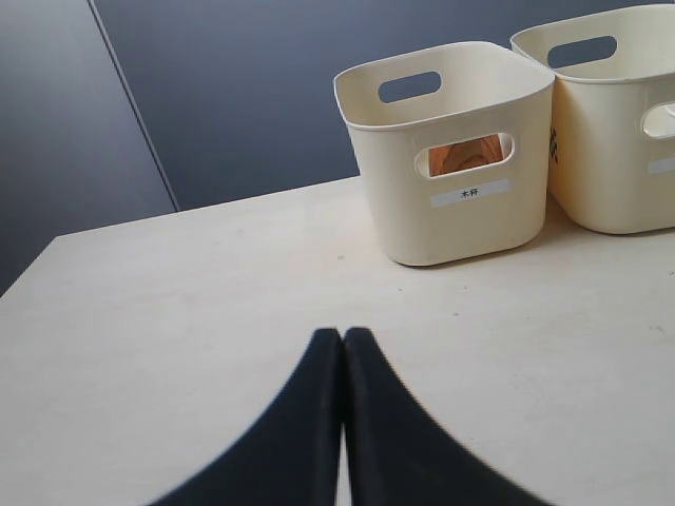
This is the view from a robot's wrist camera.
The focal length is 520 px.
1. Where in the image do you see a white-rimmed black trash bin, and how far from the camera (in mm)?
The camera can't see the white-rimmed black trash bin from here.
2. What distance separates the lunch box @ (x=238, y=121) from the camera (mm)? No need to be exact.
I can't tell, because I don't see any lunch box.
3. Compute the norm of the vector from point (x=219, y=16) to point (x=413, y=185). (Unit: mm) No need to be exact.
Roughly 678mm
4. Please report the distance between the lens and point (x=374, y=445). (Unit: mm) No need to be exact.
Roughly 72mm
